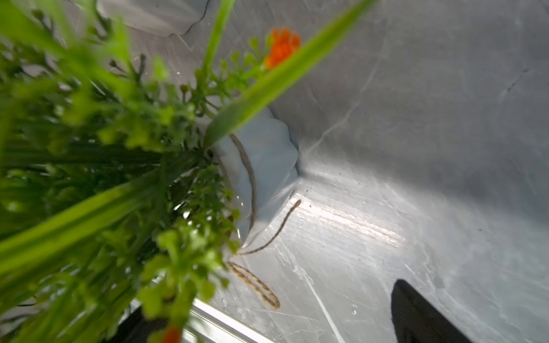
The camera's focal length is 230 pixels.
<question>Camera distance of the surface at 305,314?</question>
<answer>8.1 inches</answer>
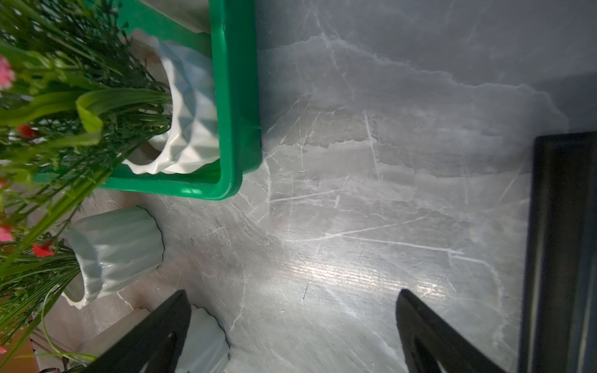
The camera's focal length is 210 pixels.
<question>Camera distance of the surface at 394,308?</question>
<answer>6.9 inches</answer>
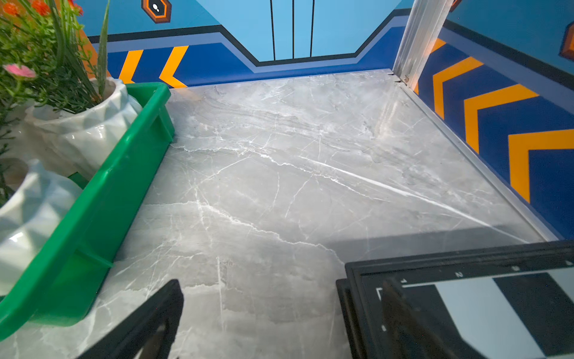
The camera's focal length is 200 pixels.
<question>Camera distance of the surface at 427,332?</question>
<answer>2.6 inches</answer>
